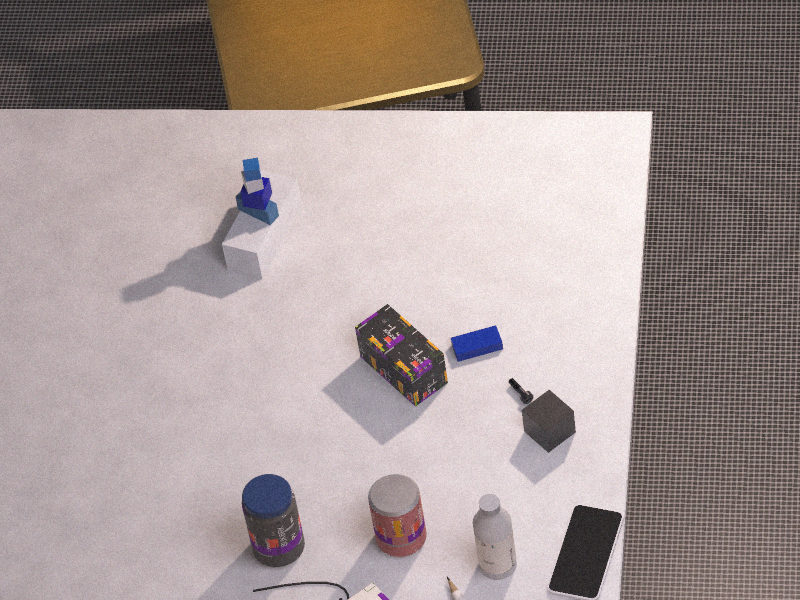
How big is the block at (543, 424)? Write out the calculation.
Physical size ≈ 7.5 cm
Endpoints: (529, 435), (568, 406)
Apparent size = √((568 - 529)² + (435 - 406)²) = 49 px
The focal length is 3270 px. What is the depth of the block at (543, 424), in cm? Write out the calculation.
Depth = focal length · physical size / apparent size = 3270 · 7.5 / 49 = 500.5 cm
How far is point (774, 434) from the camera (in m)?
5.564
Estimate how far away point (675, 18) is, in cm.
619.4
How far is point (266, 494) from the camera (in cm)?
464.4
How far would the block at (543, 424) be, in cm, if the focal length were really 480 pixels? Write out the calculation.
Depth = focal length · physical size / apparent size = 480 · 7.5 / 49 = 73.5 cm
